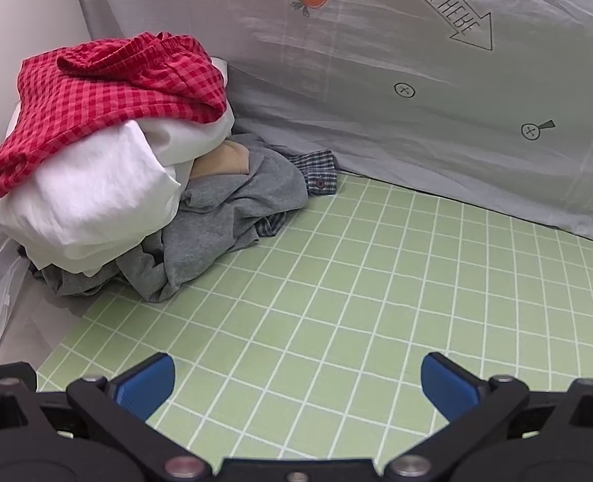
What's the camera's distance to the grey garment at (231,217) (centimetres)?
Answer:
45.7 centimetres
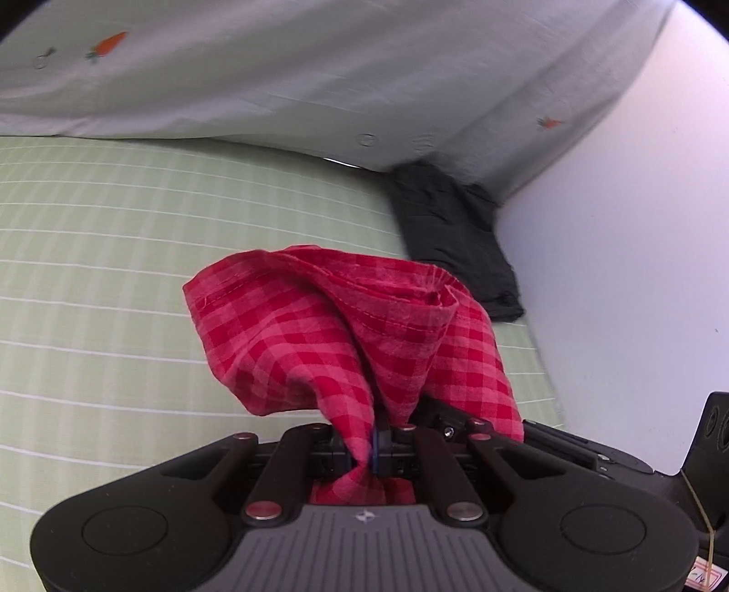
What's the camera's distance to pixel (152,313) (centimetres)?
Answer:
26.1 centimetres
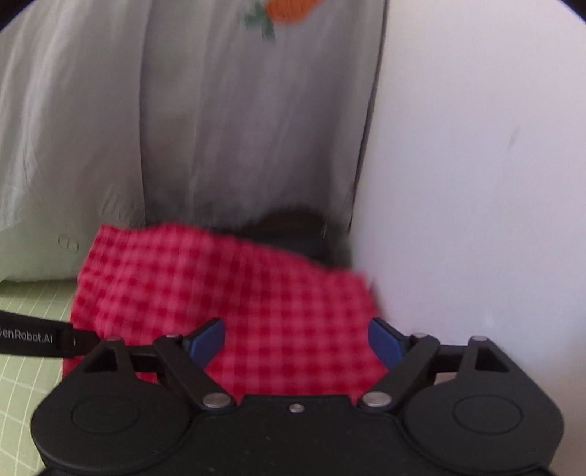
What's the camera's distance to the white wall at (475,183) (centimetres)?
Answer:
10.0 centimetres
